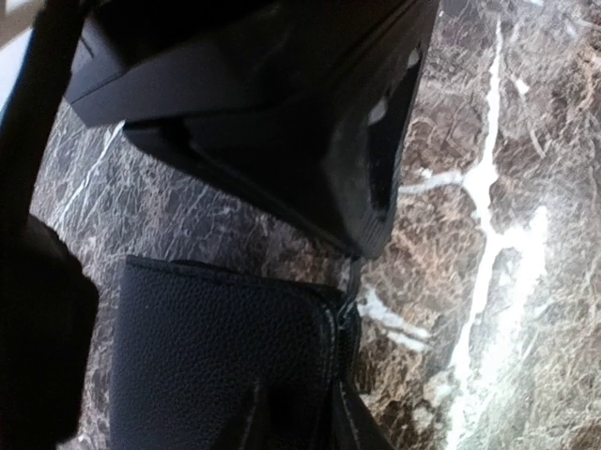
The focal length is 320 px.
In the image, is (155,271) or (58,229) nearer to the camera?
(155,271)

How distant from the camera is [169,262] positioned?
0.121 metres

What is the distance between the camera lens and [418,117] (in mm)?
130

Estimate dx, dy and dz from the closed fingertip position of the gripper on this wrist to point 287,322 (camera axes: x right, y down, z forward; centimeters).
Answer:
(-0.4, -2.4, 0.3)

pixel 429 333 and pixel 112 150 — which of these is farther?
pixel 112 150

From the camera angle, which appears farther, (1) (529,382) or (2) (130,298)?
(2) (130,298)

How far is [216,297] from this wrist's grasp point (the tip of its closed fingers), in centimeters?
4.4

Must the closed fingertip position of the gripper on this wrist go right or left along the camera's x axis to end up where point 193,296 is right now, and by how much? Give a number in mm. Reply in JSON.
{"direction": "left", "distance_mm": 38}

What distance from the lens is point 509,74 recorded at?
0.119 meters

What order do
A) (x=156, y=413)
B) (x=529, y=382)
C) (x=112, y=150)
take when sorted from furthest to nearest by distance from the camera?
(x=112, y=150) > (x=156, y=413) > (x=529, y=382)

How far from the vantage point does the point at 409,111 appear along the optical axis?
3.05 inches

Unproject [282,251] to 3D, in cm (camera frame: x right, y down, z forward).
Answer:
(-0.4, 1.1, 13.7)

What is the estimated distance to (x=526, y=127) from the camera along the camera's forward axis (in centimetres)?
11.3

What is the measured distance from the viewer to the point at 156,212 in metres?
0.165

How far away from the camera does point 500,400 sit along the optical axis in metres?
0.094

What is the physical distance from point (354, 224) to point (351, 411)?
0.159 ft

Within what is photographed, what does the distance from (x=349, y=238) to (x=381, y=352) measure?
6.3 cm

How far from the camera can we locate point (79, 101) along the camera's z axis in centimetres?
5.4

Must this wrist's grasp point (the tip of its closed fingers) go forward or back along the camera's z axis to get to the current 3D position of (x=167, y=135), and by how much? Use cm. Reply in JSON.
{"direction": "back", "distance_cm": 4.3}

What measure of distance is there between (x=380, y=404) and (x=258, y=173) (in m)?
0.106

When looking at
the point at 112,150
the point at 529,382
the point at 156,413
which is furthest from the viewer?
the point at 112,150

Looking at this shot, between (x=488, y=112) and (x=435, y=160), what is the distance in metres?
0.037

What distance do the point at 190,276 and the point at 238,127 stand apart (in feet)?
0.294

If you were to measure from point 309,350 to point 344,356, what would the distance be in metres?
0.017

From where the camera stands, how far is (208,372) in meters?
0.104

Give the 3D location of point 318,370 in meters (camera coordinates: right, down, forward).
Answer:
(0.008, 0.043, 0.090)

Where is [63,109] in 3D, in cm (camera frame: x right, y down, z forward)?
(-21.6, -11.0, 23.7)
